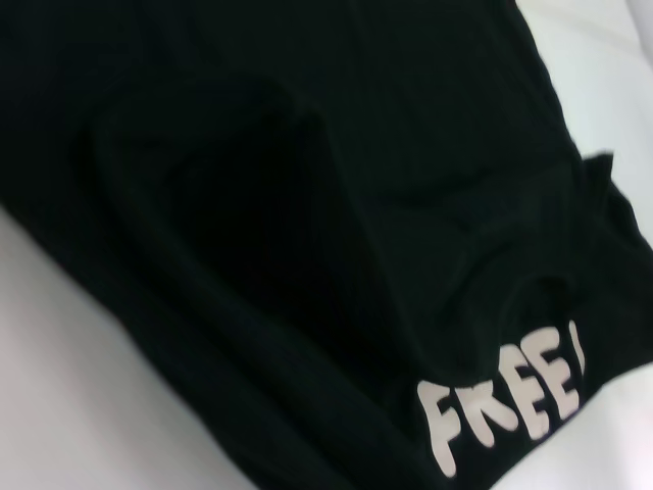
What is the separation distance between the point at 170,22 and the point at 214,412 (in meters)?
0.170

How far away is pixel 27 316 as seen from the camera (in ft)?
0.671

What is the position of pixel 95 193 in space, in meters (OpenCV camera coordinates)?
(-0.081, -0.020, 0.226)

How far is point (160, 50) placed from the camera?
27.0 cm

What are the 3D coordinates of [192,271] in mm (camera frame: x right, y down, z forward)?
(-48, 9, 234)

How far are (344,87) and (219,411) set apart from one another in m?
0.198

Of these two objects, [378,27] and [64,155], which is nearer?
[64,155]

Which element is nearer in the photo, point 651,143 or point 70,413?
point 70,413

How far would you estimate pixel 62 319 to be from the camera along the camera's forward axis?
21.2cm

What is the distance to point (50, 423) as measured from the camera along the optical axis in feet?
0.654

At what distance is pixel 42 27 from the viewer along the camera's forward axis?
0.769ft

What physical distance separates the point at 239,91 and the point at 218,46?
29 millimetres

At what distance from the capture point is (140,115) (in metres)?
0.246

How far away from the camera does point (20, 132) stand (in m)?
0.217

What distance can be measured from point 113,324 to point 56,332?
0.020 metres

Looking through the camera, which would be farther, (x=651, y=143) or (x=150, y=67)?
(x=651, y=143)

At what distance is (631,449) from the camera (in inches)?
17.55

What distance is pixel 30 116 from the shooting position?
8.68 inches

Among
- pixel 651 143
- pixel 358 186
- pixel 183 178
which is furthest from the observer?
pixel 651 143

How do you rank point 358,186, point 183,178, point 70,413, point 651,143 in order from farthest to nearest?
point 651,143 → point 358,186 → point 183,178 → point 70,413

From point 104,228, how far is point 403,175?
187 millimetres

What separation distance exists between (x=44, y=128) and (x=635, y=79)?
719 mm

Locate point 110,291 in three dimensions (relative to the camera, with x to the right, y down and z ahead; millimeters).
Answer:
(-75, 15, 223)
